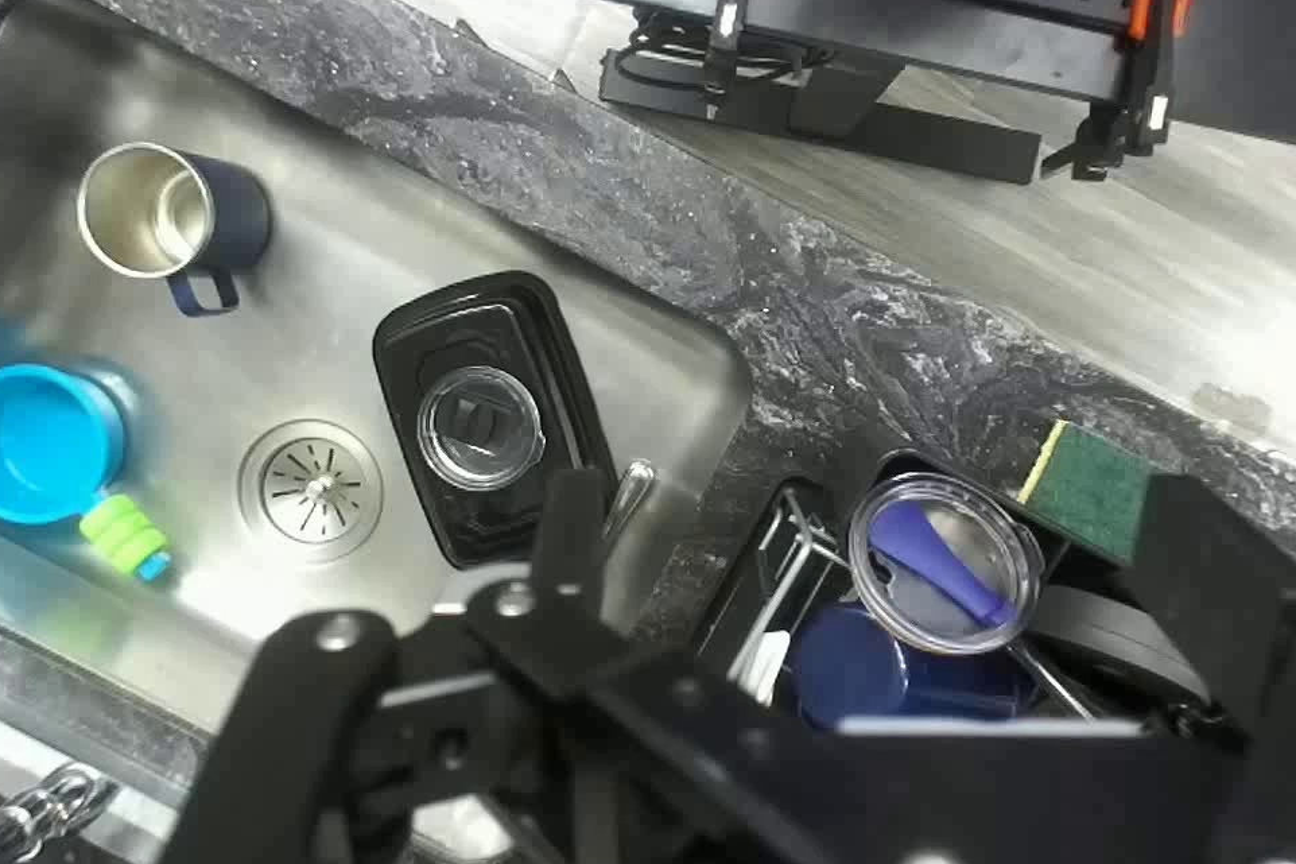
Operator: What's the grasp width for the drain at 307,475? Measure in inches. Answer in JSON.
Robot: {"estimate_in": 4.4}
